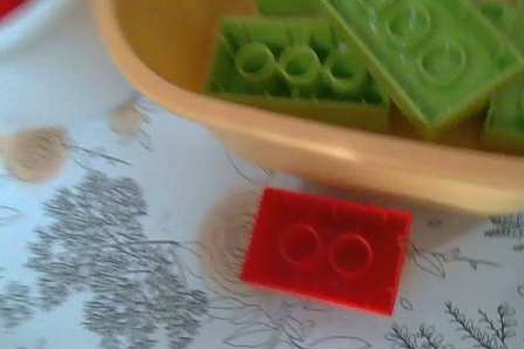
Question: Would a ruler show the red lego at (328,249) as wider than 10 millimetres?
Answer: Yes.

Question: Measure the red lego at (328,249) for me, longest side.
Answer: About 47 millimetres.

Question: How far from the camera would you say the lime-green lego at (286,66) is?
Answer: About 157 millimetres.

